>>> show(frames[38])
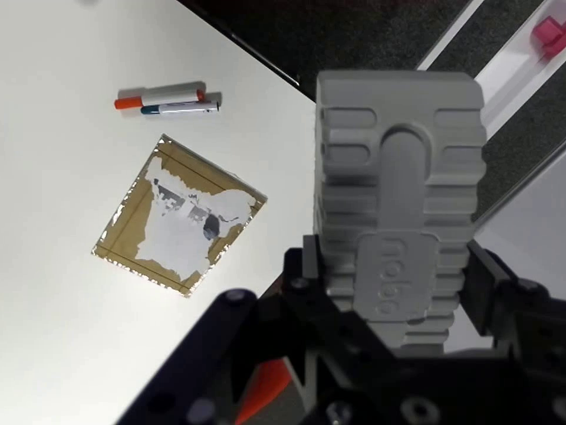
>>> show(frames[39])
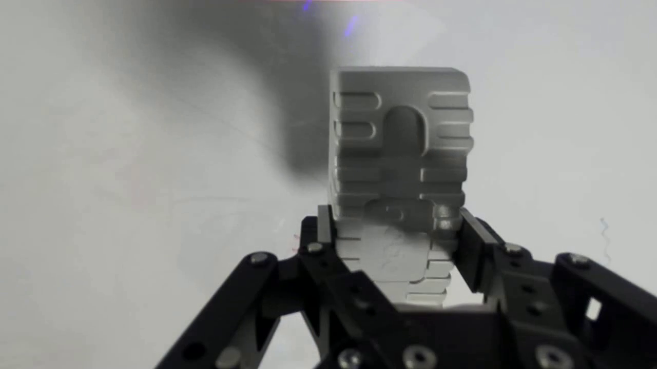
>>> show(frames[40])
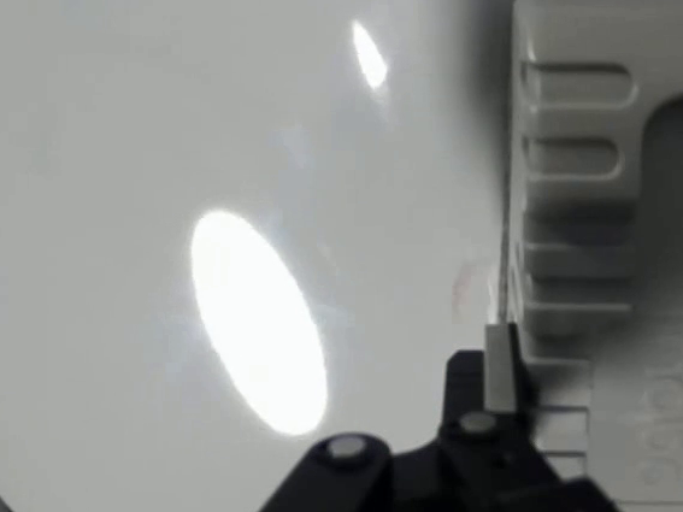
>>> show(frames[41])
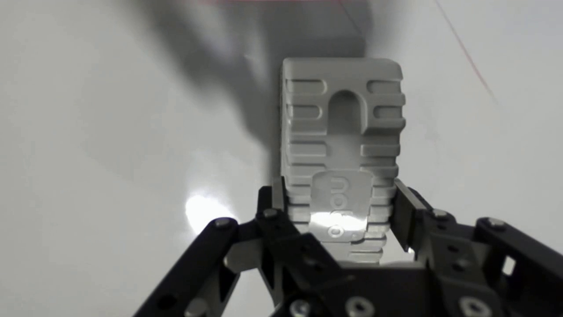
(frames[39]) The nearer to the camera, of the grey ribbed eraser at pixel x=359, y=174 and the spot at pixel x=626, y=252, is the grey ribbed eraser at pixel x=359, y=174.
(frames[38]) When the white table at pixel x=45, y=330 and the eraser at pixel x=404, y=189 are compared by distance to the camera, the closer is the eraser.
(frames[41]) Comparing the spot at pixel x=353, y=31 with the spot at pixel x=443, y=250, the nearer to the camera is the spot at pixel x=443, y=250.
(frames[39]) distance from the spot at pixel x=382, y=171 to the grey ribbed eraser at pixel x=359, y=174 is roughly 1.0 centimeters
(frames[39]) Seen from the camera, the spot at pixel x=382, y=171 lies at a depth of 14.3 centimeters.
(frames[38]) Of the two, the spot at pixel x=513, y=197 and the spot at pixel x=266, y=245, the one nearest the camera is the spot at pixel x=513, y=197.
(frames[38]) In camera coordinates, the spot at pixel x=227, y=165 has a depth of 71.4 centimeters.
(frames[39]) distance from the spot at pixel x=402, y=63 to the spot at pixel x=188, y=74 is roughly 19.4 centimeters
